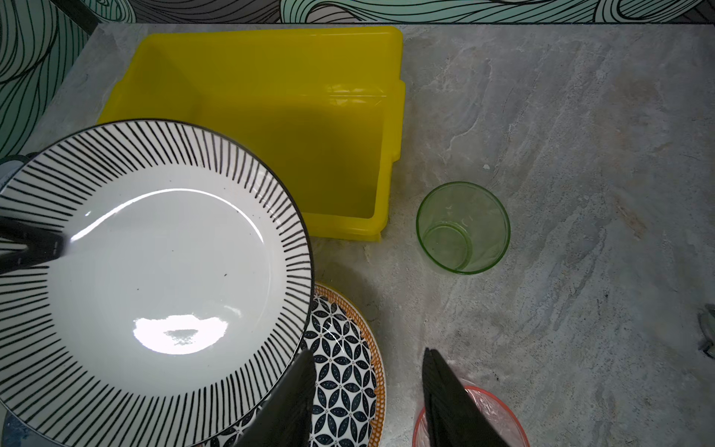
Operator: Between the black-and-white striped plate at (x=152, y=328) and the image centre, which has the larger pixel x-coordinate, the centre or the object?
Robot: the centre
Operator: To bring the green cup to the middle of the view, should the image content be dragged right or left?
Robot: left
